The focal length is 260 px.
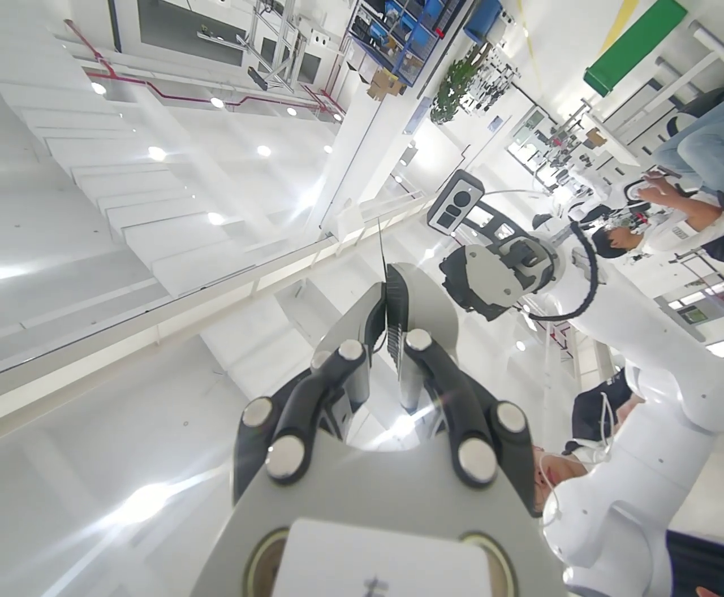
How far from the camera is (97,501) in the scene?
8.883 ft

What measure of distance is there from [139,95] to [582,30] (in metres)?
5.833

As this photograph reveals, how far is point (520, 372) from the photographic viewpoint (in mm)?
6302

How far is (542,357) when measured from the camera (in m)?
6.763

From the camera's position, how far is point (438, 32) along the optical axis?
13.239 ft

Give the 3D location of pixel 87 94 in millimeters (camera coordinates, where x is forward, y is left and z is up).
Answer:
(3378, 4012, 2512)

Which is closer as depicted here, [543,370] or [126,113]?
[126,113]

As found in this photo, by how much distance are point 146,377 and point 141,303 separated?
1.041m

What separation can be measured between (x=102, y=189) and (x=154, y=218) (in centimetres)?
58.9

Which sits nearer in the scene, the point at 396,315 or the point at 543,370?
the point at 396,315

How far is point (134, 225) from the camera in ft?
11.219

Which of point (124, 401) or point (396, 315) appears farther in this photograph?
point (124, 401)

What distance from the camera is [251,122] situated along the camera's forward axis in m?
5.213

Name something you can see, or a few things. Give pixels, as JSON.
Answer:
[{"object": "thin black zip tie", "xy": [382, 255]}]

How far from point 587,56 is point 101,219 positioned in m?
6.620

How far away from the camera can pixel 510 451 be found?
6.4 centimetres

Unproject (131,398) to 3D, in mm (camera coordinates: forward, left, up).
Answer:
(3322, 3328, -1571)

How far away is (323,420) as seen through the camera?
0.073 m
